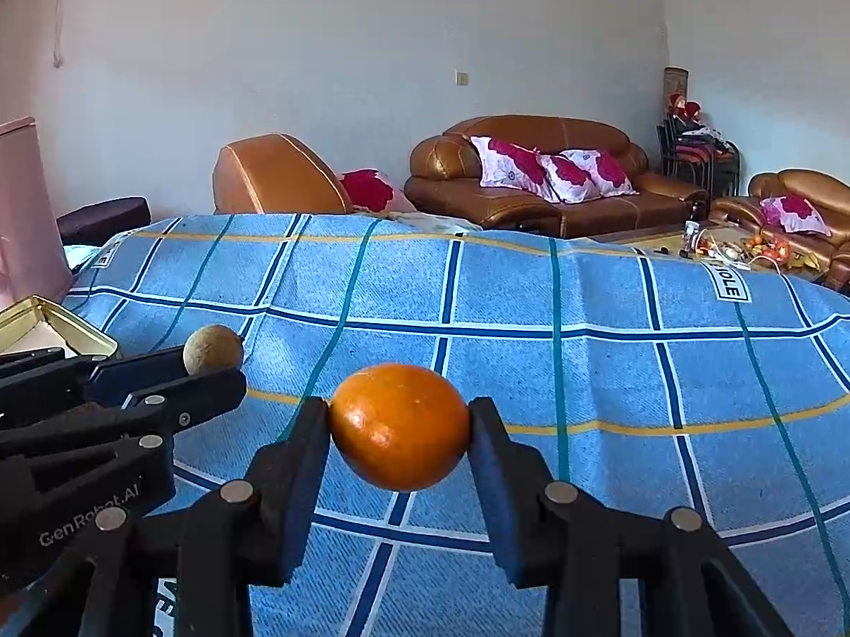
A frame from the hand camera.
### Could you tell me the width of the small orange at (x=398, y=421)? Roughly is fine.
3 centimeters.

### Is the small orange at (x=398, y=421) nearer the camera than the small pale fruit at (x=215, y=348), or is it the reverse?
The small orange.

